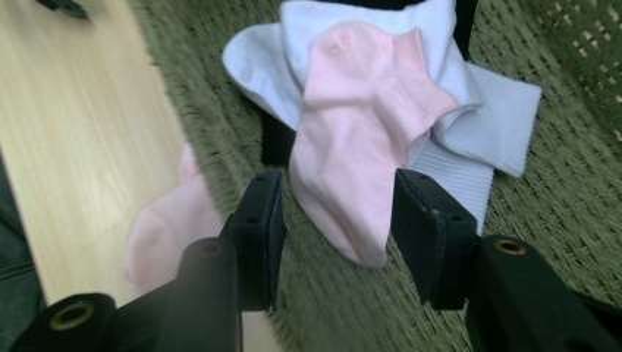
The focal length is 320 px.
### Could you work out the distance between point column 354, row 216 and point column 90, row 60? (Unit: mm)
Approximately 257 mm.

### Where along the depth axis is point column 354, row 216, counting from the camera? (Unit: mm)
Approximately 195 mm.

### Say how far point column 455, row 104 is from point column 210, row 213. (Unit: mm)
Approximately 172 mm.

